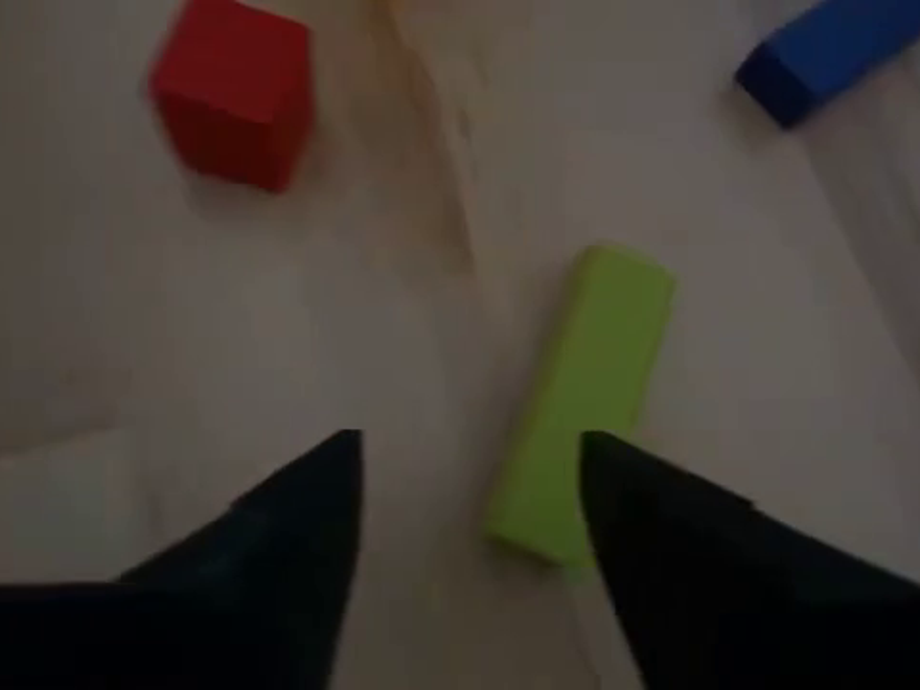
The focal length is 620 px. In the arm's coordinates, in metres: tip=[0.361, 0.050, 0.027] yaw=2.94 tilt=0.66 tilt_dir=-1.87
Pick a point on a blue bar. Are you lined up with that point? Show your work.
Blue bar: pixel (844, 46)
Spot straight below the gripper: (451, 474)
Gap right in the picture ≈ 0.114 m
Gap up in the picture ≈ 0.120 m
Picture right, in the arm's axes = (cos(yaw), sin(yaw)) = (cos(2.94), sin(2.94)) = (-0.980, 0.200)
Picture up, in the arm's axes = (-sin(yaw), cos(yaw)) = (-0.200, -0.980)
Move = gap right × picture right + gap up × picture up = 0.114 × (-0.980, 0.200) + 0.120 × (-0.200, -0.980) = (-0.136, -0.095) m
New position = tip + move = (0.361, 0.050) + (-0.136, -0.095) = (0.225, -0.045) m
Length of the move = √((-0.136)² + (-0.095)²) = 0.166 m
Lined up (within 0.02 m)? 0.166 ≥ 0.02, so no
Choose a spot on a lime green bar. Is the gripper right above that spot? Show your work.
Lime green bar: pixel (585, 401)
Spot straight below the gripper: (451, 474)
Gap right in the picture ≈ 0.032 m
Gap up in the picture ≈ 0.016 m
Picture right, in the arm's axes = (cos(yaw), sin(yaw)) = (cos(2.94), sin(2.94)) = (-0.980, 0.200)
Picture up, in the arm's axes = (-sin(yaw), cos(yaw)) = (-0.200, -0.980)
Move = gap right × picture right + gap up × picture up = 0.032 × (-0.980, 0.200) + 0.016 × (-0.200, -0.980) = (-0.035, -0.009) m
New position = tip + move = (0.361, 0.050) + (-0.035, -0.009) = (0.326, 0.041) m
Length of the move = √((-0.035)² + (-0.009)²) = 0.036 m
Lined up (within 0.02 m)? 0.036 ≥ 0.02, so no
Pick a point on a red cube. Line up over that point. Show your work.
Red cube: pixel (238, 94)
Spot straight below the gripper: (451, 474)
Gap right in the picture ≈ -0.048 m
Gap up in the picture ≈ 0.077 m
Picture right, in the arm's axes = (cos(yaw), sin(yaw)) = (cos(2.94), sin(2.94)) = (-0.980, 0.200)
Picture up, in the arm's axes = (-sin(yaw), cos(yaw)) = (-0.200, -0.980)
Move = gap right × picture right + gap up × picture up = -0.048 × (-0.980, 0.200) + 0.077 × (-0.200, -0.980) = (0.032, -0.085) m
New position = tip + move = (0.361, 0.050) + (0.032, -0.085) = (0.393, -0.035) m
Length of the move = √(0.032² + (-0.085)²) = 0.091 m
Lined up before the move (within 0.02 m)? 0.091 ≥ 0.02, so no
